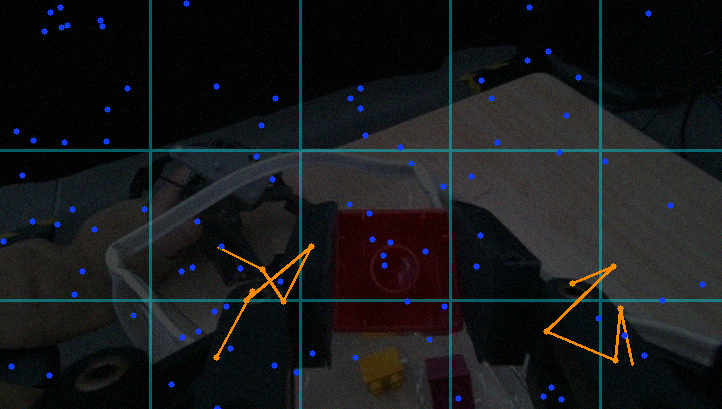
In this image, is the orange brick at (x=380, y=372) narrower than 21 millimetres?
Nope.
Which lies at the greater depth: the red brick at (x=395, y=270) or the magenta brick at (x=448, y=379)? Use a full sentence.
As for the red brick at (x=395, y=270) and the magenta brick at (x=448, y=379), the farther away is the magenta brick.
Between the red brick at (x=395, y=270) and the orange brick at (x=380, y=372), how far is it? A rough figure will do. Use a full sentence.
The Euclidean distance from the orange brick at (x=380, y=372) to the red brick at (x=395, y=270) measures 211 millimetres.
